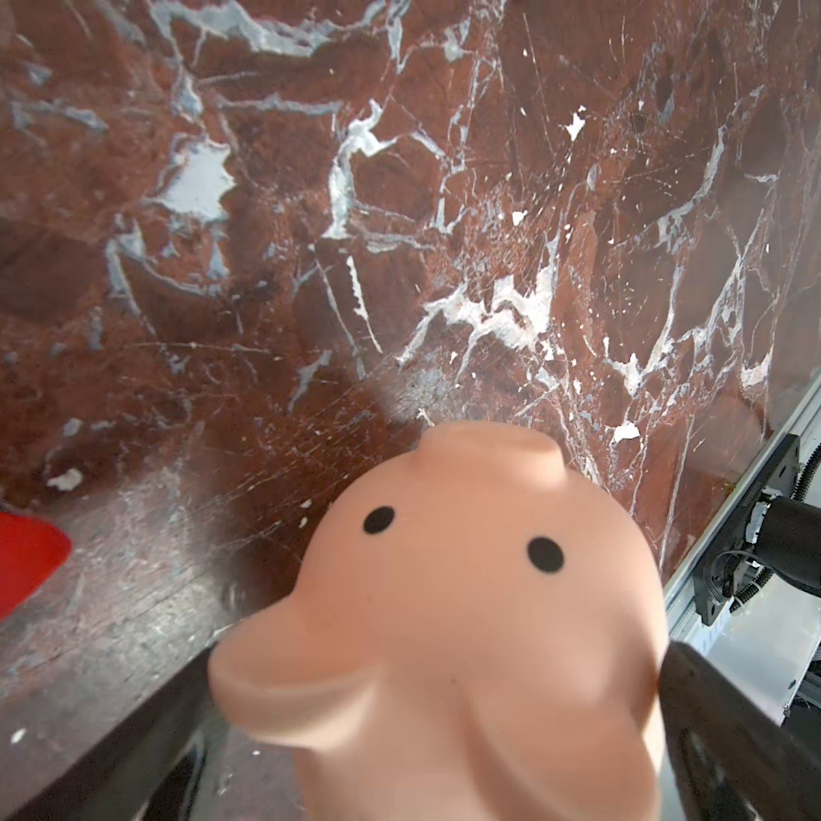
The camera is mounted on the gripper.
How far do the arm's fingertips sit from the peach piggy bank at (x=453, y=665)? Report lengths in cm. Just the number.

1.5

